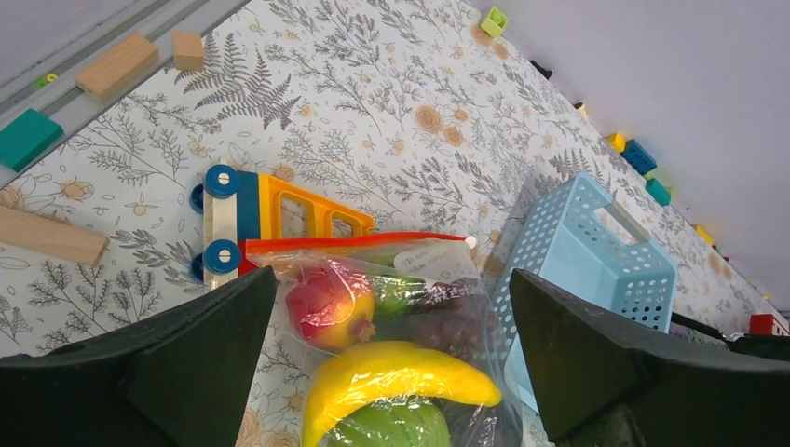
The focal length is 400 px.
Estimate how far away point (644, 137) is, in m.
0.693
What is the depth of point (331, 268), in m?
0.316
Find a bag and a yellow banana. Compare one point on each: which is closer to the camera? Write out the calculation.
Bag: pixel (382, 303), depth: about 31.8 cm
Yellow banana: pixel (382, 370), depth: about 27.6 cm
Comparison: 27.6 < 31.8
Closer: yellow banana
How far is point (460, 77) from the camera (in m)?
0.569
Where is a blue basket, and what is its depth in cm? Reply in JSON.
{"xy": [616, 274], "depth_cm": 59.1}
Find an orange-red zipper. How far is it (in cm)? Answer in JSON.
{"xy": [259, 246], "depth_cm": 33.1}
